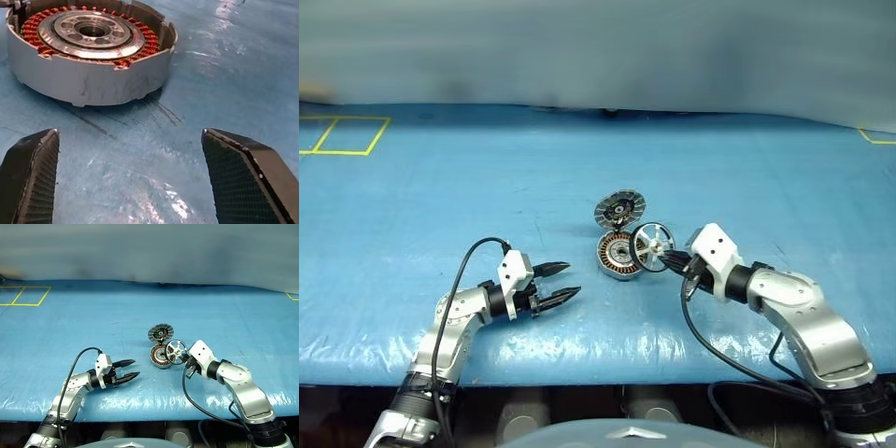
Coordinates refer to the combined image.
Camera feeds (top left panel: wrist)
**Question:** Camera distance of the motor housing at pixel x=85, y=82? A rough figure will do.
**Answer:** approx. 15 centimetres

**Question:** what depth is the surface at x=131, y=2 at
A rough figure will do.
**Answer:** approx. 22 centimetres

**Question:** the camera and the surface at x=210, y=66 more than 10 centimetres apart?
**Answer:** yes

**Question:** Tell me the distance from the viewpoint to the surface at x=226, y=10. A rough figure will do.
**Answer:** approx. 34 centimetres

**Question:** Tell me how far into the scene the surface at x=180, y=78 sits, measured from the camera. A rough figure will do.
**Answer:** approx. 22 centimetres

